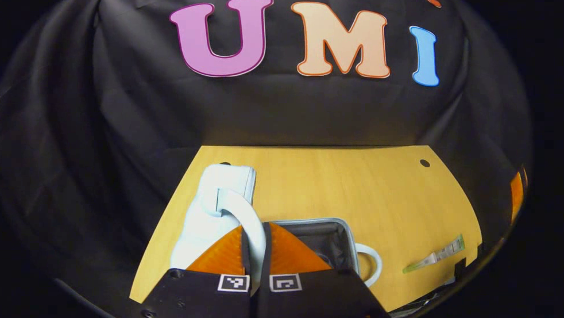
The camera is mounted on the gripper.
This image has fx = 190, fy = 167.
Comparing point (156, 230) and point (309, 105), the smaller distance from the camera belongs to point (156, 230).
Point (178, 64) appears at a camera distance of 0.44 m.
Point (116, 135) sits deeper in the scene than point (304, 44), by 0.15 m.
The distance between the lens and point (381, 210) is 0.46 m.
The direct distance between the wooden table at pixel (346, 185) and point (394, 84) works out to 0.42 m.
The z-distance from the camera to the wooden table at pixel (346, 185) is 0.54 m.
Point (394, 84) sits 0.50 m from the camera.
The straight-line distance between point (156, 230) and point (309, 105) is 0.62 m.
